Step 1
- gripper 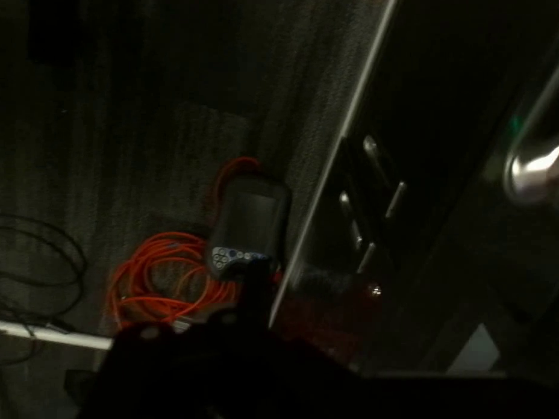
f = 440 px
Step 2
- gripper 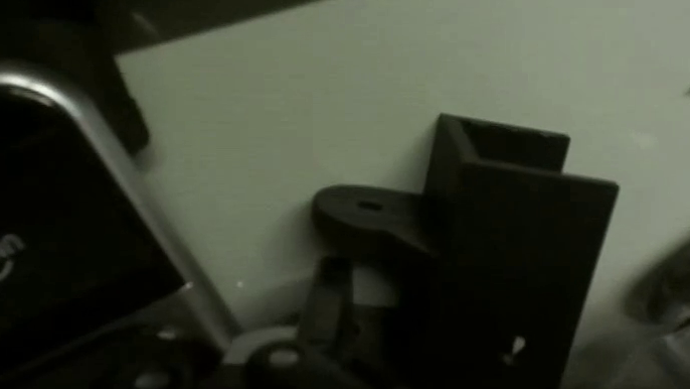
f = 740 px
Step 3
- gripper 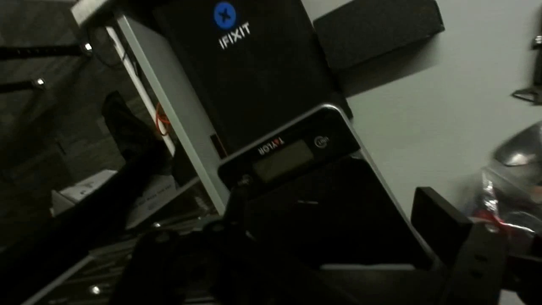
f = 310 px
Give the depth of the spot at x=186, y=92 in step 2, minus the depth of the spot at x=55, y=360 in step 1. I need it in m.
-1.185 m
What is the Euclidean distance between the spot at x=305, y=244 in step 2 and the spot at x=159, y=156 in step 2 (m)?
0.039 m
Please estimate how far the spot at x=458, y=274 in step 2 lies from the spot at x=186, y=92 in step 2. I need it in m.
0.071 m
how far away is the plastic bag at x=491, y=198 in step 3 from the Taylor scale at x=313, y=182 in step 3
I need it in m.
0.149 m
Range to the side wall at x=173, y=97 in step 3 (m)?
0.317 m
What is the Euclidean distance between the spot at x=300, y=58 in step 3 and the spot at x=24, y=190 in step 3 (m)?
2.634 m
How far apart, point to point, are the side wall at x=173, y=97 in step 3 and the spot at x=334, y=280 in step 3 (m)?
0.276 m
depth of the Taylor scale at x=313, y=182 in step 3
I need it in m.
0.300 m
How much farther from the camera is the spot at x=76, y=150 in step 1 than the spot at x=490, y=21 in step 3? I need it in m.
0.786 m
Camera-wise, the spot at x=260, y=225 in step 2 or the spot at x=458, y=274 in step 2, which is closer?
the spot at x=458, y=274 in step 2
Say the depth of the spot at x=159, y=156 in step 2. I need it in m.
0.169 m
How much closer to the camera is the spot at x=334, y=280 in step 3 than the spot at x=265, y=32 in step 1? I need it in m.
0.816 m
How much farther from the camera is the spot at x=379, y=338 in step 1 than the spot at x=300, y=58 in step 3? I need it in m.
0.205 m
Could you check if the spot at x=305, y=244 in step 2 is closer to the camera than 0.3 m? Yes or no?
yes
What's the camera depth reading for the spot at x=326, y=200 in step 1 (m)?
0.845 m
